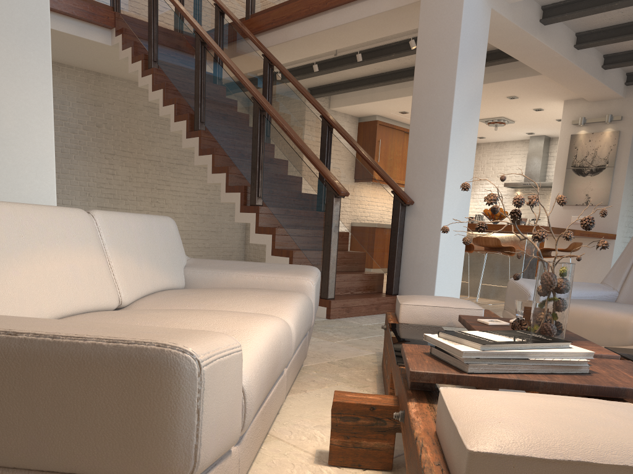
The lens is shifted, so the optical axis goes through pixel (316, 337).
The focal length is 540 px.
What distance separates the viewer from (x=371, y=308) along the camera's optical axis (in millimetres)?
4874

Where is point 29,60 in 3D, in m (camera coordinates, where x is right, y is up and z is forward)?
(-1.26, 1.21, 2.36)

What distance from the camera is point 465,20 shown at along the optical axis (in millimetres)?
4514

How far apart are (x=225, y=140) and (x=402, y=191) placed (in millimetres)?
1852

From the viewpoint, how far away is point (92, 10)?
6.47 m

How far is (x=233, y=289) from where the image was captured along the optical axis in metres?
2.46

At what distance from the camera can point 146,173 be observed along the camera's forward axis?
8.88m

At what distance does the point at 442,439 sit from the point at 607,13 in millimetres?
6199

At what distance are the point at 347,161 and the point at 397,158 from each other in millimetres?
5195

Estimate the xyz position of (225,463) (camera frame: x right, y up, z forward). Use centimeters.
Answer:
(-20, -29, 122)

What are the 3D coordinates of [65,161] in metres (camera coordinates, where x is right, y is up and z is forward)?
(-3.71, 2.61, 7.97)

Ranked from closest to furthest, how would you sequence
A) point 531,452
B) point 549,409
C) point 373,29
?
point 531,452, point 549,409, point 373,29

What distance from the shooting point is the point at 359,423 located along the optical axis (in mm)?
1651

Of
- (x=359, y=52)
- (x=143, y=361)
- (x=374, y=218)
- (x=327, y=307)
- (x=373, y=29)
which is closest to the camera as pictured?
(x=143, y=361)

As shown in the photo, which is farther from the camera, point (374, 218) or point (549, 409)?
point (374, 218)

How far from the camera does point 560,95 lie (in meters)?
7.65

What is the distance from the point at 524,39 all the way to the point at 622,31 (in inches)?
46.7

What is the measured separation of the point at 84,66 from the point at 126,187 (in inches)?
69.4

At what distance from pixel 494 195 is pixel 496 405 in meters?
1.18

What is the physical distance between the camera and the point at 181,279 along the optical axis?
2766mm

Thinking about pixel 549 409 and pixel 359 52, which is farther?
pixel 359 52

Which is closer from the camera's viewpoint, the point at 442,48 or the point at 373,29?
the point at 442,48

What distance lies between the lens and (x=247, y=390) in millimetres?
1308
